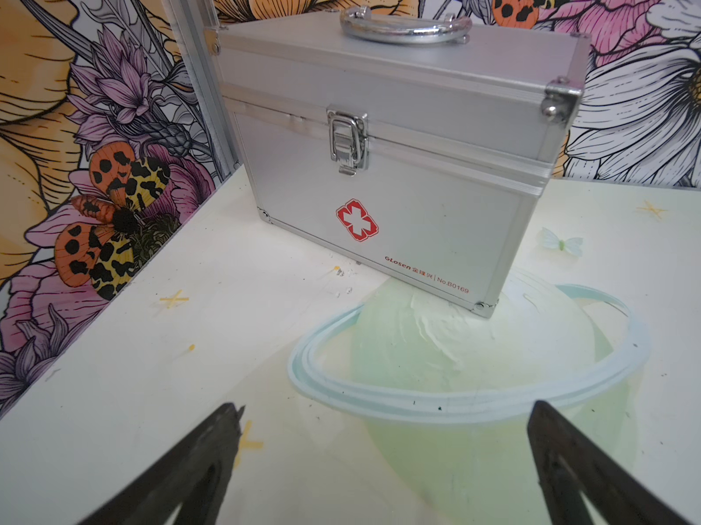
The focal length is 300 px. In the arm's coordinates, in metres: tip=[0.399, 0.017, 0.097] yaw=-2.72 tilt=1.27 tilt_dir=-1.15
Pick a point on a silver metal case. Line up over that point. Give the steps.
Silver metal case: pixel (401, 145)
Going straight down, the gripper lands at: (385, 485)
Gap right in the image ~ 0.007 m
Gap up in the image ~ 0.142 m
Image right, in the arm's axes = (cos(yaw), sin(yaw)) = (cos(-2.72), sin(-2.72)) = (-0.912, -0.409)
Image up, in the arm's axes = (-sin(yaw), cos(yaw)) = (0.409, -0.912)
Move = gap right * image right + gap up * image up = 0.007 * (-0.912, -0.409) + 0.142 * (0.409, -0.912) = (0.052, -0.132) m
New position = tip + move = (0.399, 0.017) + (0.052, -0.132) = (0.451, -0.115) m
Distance to move = sqrt(0.052**2 + (-0.132)**2) = 0.142 m
Already lined up (within 0.02 m)? 0.142 >= 0.02, so no
